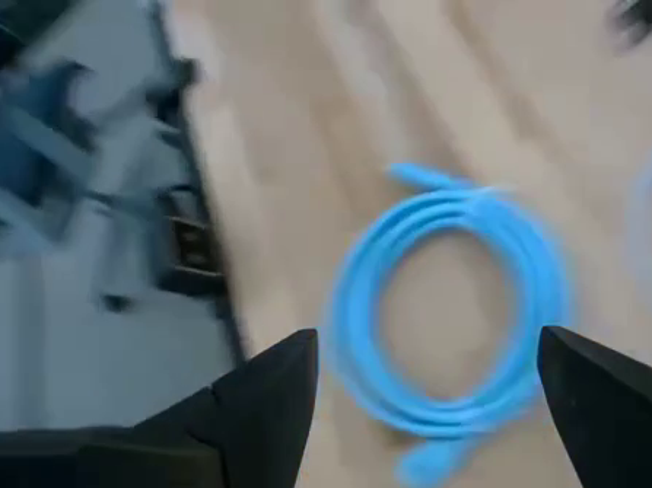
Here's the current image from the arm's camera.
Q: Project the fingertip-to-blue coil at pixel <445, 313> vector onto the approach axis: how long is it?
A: 146mm
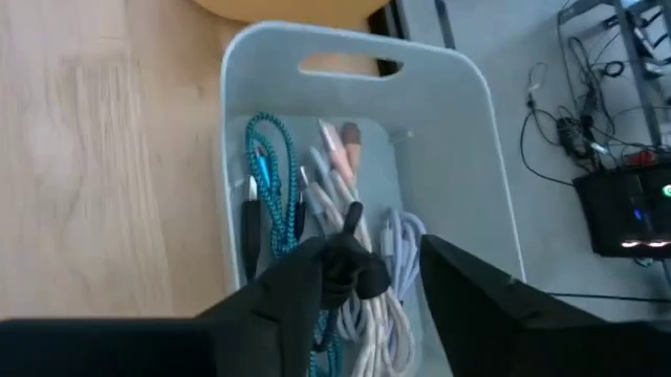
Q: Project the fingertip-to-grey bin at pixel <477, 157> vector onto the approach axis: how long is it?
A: 85mm
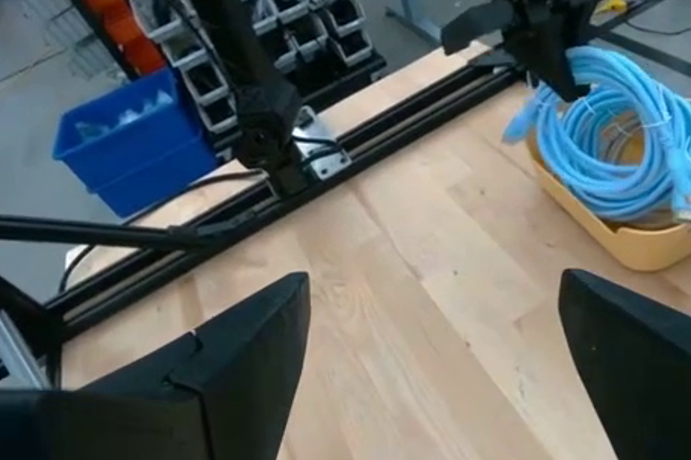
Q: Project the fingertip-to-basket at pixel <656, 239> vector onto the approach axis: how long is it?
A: 281mm
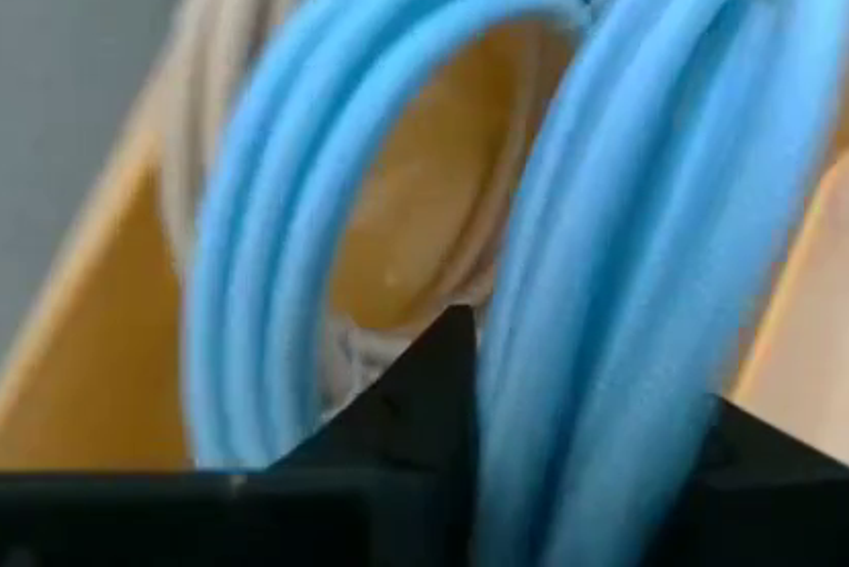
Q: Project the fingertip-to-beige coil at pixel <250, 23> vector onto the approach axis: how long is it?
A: 8mm
